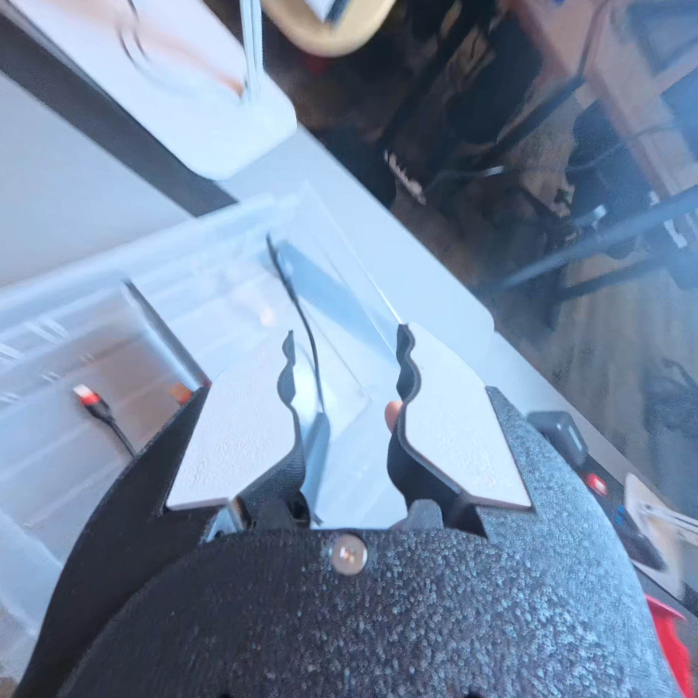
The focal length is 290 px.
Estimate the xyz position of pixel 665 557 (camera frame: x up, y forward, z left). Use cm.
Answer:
(-42.1, 59.3, -64.1)

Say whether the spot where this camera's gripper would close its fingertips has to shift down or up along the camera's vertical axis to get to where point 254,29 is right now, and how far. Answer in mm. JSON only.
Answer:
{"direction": "up", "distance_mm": 264}

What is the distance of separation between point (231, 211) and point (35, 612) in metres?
0.26

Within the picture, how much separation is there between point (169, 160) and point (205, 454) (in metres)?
0.33

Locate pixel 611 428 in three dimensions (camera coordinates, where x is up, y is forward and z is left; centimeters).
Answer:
(-53.4, 197.6, -177.2)

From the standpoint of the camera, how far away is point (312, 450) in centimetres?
27.3

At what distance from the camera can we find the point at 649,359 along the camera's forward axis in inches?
100.43

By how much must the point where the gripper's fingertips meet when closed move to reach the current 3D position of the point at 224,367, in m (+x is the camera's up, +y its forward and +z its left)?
(-0.025, 0.124, 0.113)

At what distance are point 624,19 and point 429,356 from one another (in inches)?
86.22

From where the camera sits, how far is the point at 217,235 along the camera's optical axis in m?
0.20

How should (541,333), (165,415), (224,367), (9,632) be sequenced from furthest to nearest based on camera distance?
(541,333), (224,367), (165,415), (9,632)

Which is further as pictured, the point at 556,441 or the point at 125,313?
the point at 556,441

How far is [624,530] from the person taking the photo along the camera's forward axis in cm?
43.3

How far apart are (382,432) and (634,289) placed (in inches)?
142.15

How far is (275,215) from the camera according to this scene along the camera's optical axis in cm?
22.7

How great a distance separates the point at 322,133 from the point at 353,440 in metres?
1.47

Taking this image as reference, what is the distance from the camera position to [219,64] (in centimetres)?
32.1

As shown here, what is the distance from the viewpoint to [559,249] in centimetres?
39.1

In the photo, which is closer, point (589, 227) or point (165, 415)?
point (165, 415)

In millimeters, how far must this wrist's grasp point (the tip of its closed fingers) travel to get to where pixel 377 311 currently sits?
119

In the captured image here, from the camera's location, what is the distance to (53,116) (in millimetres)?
245

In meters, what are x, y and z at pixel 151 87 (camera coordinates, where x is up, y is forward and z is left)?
(0.254, 0.285, 0.192)

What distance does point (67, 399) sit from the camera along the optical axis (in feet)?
0.70

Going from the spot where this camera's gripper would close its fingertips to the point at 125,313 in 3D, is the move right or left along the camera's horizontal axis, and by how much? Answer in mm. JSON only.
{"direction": "left", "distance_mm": 156}

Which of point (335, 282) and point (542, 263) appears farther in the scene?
point (542, 263)

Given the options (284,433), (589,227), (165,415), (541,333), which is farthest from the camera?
(541,333)

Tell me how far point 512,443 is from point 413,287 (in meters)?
0.35
